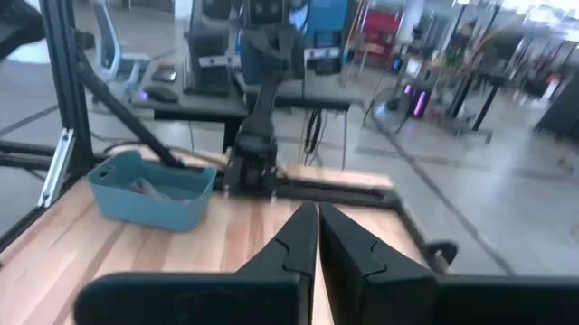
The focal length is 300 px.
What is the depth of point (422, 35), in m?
4.106
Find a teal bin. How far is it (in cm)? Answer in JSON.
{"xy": [174, 211], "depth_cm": 51.7}
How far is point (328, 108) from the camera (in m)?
1.044
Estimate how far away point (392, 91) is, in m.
4.103
